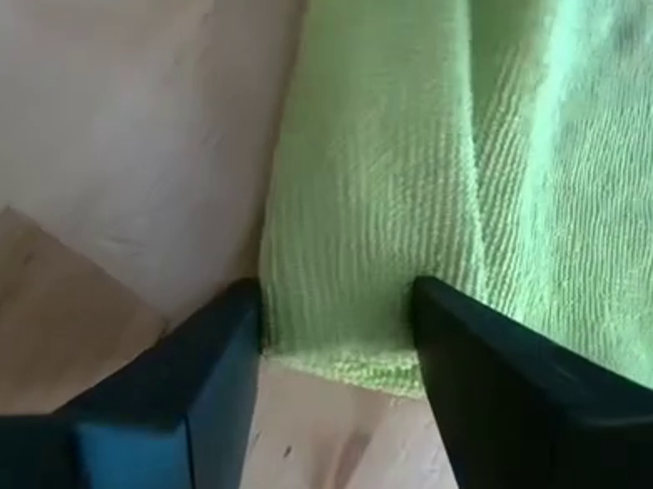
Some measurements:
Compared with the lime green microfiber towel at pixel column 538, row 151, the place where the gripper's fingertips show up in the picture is lower.
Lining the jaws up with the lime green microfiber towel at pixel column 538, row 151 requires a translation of 5.4 centimetres right and 2.1 centimetres up.
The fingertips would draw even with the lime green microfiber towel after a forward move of 3.8 centimetres.
